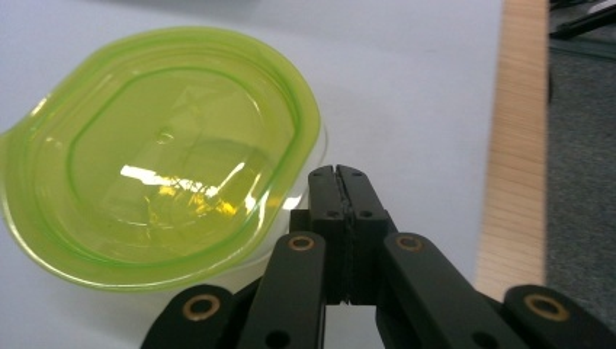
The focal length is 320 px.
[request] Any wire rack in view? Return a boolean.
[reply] false
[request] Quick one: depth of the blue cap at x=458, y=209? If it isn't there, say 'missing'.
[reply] missing
